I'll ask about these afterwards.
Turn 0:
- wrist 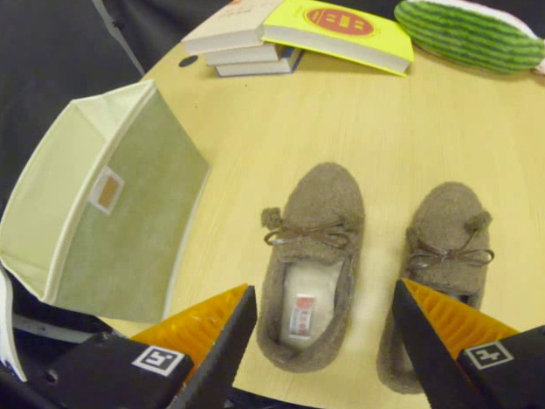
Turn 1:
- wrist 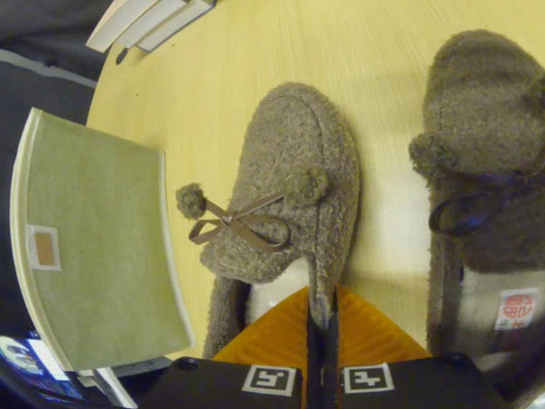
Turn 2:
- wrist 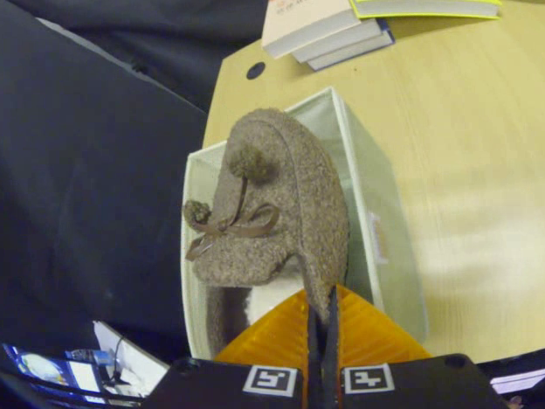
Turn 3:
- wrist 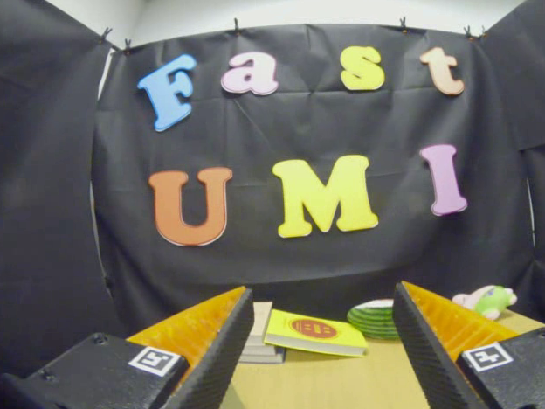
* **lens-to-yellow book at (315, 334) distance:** 68.0 centimetres
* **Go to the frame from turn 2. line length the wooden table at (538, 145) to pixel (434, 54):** 24.6 centimetres
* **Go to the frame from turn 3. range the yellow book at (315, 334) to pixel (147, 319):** 73.7 centimetres
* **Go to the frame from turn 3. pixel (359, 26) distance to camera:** 111.8 centimetres
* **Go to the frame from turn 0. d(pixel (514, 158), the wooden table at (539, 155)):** 5.1 centimetres
